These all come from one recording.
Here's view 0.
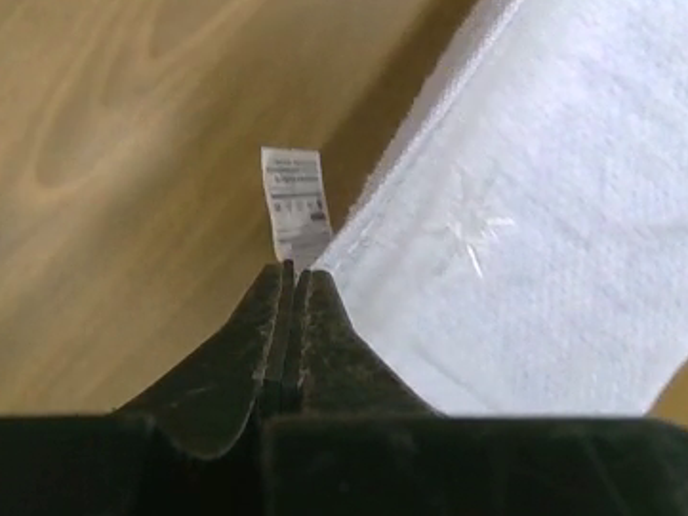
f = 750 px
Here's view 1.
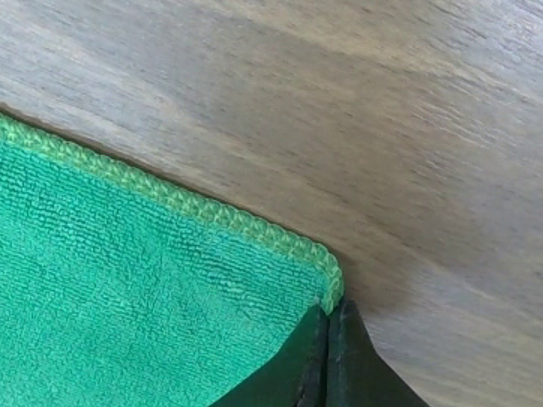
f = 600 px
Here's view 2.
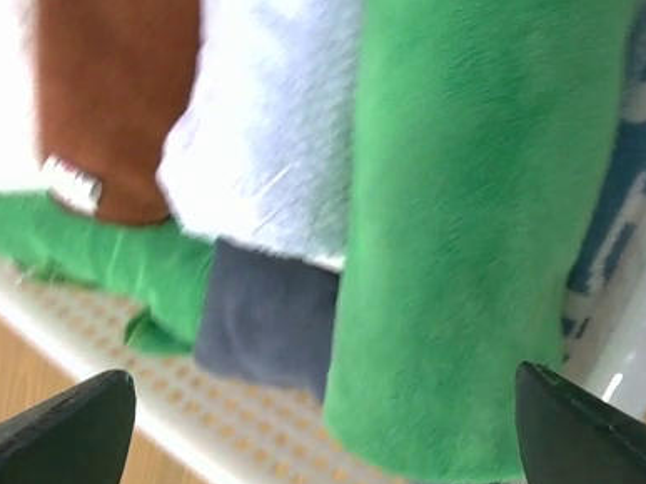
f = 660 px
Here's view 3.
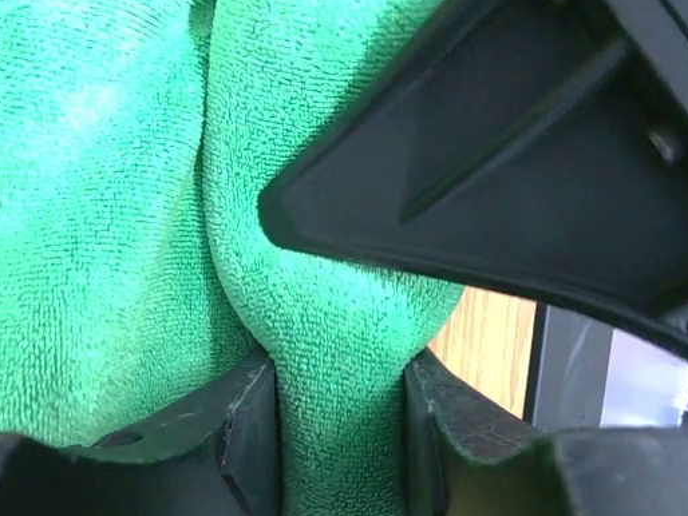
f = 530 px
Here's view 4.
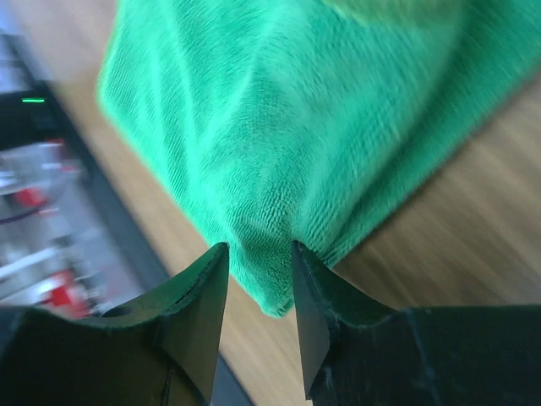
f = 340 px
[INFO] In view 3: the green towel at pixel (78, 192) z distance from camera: 103 millimetres
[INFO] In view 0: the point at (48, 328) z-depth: 257 millimetres
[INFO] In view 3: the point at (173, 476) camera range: 57 millimetres
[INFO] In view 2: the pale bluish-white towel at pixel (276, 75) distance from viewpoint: 209 millimetres
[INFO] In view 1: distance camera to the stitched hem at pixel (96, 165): 142 millimetres
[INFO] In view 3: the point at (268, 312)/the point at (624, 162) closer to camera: The point at (624, 162)
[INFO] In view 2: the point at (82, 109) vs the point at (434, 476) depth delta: 84 millimetres
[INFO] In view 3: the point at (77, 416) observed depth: 105 millimetres
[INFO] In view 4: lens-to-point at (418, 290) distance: 113 millimetres
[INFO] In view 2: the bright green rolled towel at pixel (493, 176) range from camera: 173 millimetres
